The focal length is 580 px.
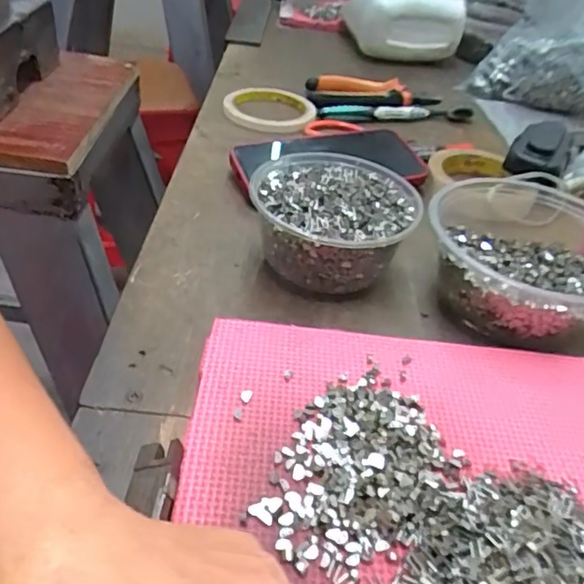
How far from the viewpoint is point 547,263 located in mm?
416

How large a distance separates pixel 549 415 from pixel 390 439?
3.81 inches

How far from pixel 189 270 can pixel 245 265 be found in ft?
0.13

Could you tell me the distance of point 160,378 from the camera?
330 millimetres

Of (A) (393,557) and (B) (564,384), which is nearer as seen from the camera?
(A) (393,557)

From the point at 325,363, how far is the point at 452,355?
80mm

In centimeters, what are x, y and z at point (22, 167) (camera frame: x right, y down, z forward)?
(-26.7, -12.4, 57.9)

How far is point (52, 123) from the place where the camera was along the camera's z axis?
0.63m

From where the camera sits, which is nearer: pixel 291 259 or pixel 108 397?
pixel 108 397

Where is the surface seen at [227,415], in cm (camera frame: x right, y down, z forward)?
(-3.3, 6.2, 29.4)

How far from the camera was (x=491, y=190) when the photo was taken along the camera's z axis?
0.49 m

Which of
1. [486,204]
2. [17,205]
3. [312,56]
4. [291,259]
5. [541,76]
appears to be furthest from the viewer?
[312,56]

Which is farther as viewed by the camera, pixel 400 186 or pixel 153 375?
pixel 400 186

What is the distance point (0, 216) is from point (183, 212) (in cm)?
28.1

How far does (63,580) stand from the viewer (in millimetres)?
153

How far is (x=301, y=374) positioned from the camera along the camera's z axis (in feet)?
1.05

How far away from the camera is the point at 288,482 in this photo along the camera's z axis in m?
0.27

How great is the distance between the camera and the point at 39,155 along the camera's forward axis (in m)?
0.59

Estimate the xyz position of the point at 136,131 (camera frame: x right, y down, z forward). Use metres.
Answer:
(-0.222, -0.230, 0.832)

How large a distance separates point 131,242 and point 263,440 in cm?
79.1

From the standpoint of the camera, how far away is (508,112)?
726 mm

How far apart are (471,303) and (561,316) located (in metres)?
0.05

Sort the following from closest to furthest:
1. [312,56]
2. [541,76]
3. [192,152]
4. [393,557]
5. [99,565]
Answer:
[99,565]
[393,557]
[192,152]
[541,76]
[312,56]
